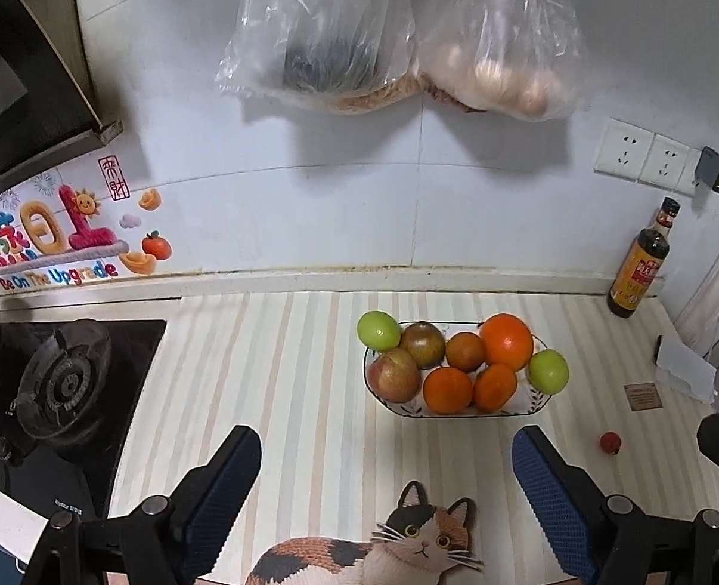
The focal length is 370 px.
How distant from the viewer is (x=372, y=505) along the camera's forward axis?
0.371 meters

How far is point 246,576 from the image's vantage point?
1.015 feet

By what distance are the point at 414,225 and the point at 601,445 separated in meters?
0.420

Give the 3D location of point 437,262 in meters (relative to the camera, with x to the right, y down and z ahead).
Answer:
(0.126, -0.050, 0.586)

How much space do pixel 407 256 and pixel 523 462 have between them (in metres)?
0.496

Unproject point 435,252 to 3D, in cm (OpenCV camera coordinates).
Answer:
(12.0, -6.4, 57.3)

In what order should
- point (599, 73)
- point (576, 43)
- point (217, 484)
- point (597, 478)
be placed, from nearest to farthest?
1. point (217, 484)
2. point (576, 43)
3. point (599, 73)
4. point (597, 478)

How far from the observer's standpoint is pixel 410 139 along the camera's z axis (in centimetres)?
43.8

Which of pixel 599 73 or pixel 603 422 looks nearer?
pixel 599 73

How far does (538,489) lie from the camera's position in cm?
8.6

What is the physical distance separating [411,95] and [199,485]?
0.439 metres

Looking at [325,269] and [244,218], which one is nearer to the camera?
[244,218]

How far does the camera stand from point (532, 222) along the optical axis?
51.7cm

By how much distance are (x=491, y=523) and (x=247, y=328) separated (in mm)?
455

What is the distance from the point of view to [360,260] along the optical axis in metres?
0.592

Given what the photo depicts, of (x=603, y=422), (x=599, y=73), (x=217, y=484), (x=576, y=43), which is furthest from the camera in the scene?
(x=603, y=422)

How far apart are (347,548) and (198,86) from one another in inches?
22.81

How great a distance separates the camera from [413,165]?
465 millimetres

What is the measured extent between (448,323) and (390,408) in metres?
0.169

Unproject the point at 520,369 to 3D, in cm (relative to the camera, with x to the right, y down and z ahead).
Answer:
(21.6, 10.0, 44.8)

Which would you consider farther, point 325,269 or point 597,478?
point 325,269

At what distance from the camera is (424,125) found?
423mm

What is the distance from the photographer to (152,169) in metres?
0.463
